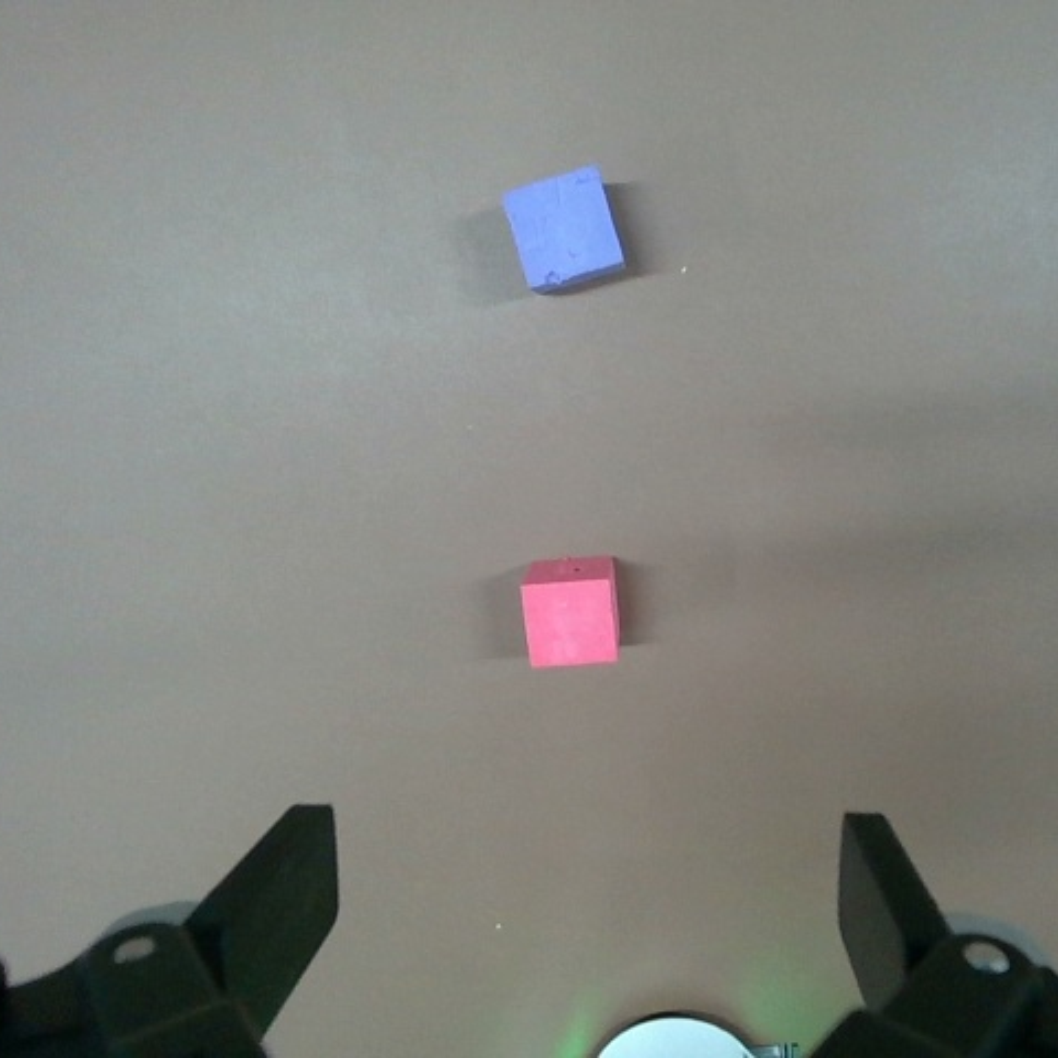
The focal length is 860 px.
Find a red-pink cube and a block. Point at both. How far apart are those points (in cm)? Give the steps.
Red-pink cube: at (565, 594), depth ~ 57.2 cm
Block: at (560, 219), depth ~ 52.1 cm
Offset in the image plane ~ 23.2 cm
Depth offset = 57.2 - 52.1 = 5.1 cm
Straight-line distance = sqrt(offset in the image plane**2 + depth offset**2) = sqrt(23.2**2 + 5.1**2) = 23.8 cm
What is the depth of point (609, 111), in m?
0.561
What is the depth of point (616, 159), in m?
0.567
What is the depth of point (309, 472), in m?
0.612
